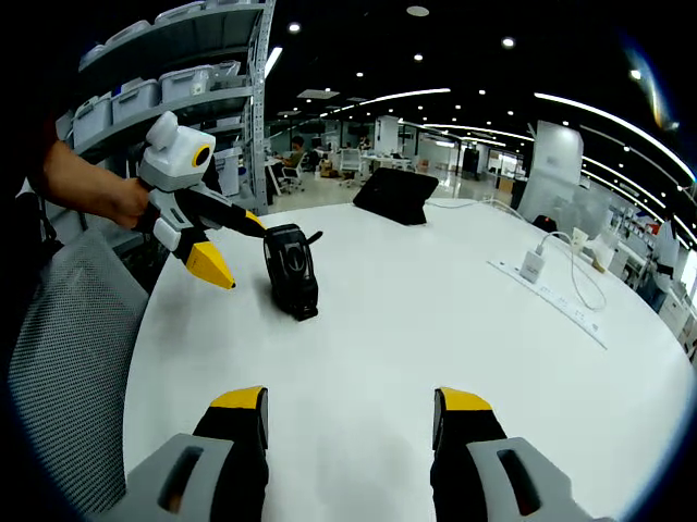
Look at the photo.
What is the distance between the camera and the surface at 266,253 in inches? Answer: 10.4 inches
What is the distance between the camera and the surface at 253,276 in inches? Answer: 12.6 inches
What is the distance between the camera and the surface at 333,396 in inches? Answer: 6.7 inches
